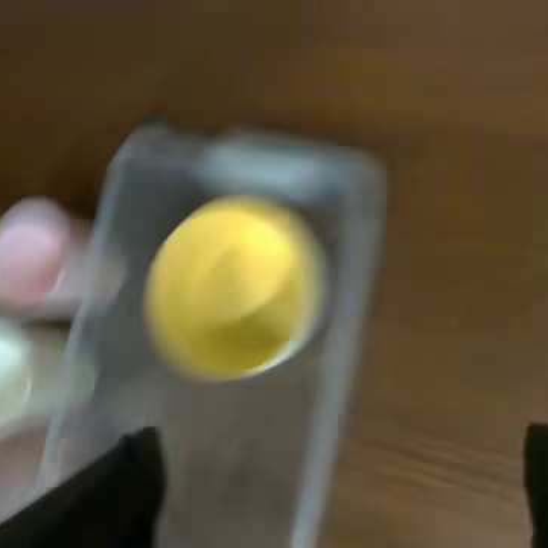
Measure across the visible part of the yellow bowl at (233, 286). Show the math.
Actual span ≈ 12.3 cm
Edges: (187, 218), (282, 361)
Apparent span = √((282 - 187)² + (361 - 218)²) = 172 px
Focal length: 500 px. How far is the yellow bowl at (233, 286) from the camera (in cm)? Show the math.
Distance from the camera = focal length × actual span / apparent span = 500 × 12.3 / 172 = 35.8 cm
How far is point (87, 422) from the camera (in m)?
0.439
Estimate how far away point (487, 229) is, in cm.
37.1
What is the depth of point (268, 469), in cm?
38.9
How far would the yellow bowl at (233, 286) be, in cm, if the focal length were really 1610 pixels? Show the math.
Distance from the camera = focal length × actual span / apparent span = 1610 × 12.3 / 172 = 115.1 cm
